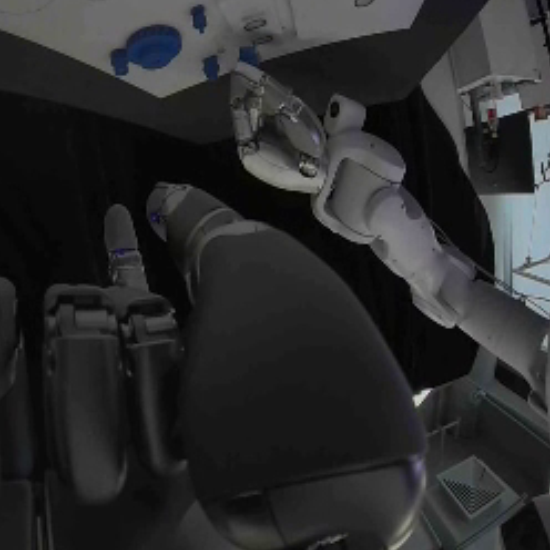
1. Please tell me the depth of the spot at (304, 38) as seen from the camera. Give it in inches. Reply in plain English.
Measured from the camera, the spot at (304, 38) is 13.5 in away.
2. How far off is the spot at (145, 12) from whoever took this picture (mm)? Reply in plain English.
Relative to the camera, the spot at (145, 12) sits at a depth of 216 mm.
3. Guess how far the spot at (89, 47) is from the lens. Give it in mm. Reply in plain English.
From where the picture was taken, the spot at (89, 47) is about 230 mm away.
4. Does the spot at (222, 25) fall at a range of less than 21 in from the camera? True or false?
true
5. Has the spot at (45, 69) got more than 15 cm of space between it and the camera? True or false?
true
